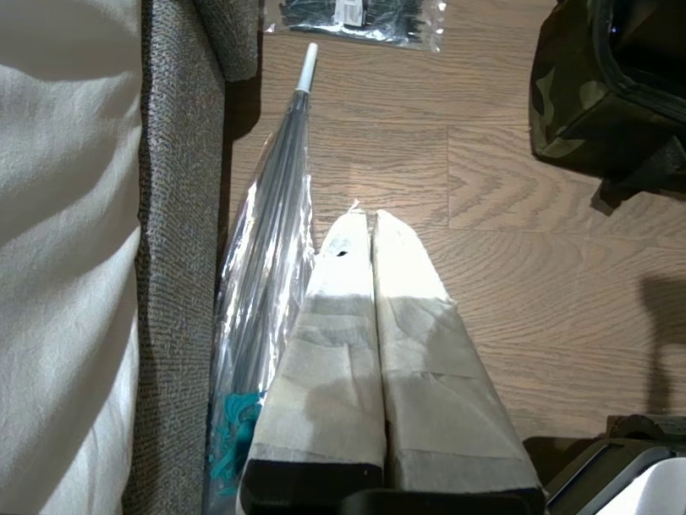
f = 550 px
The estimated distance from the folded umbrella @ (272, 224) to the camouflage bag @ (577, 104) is 0.346m.
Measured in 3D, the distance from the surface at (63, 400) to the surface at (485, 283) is 0.523m.
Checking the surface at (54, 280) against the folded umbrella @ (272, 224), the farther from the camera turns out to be the folded umbrella @ (272, 224).
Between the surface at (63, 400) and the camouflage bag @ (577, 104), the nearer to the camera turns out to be the surface at (63, 400).
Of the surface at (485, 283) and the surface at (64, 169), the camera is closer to the surface at (64, 169).
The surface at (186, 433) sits 0.432m from the camera.
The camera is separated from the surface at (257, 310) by 0.589m.
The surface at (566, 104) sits 0.588m from the camera.
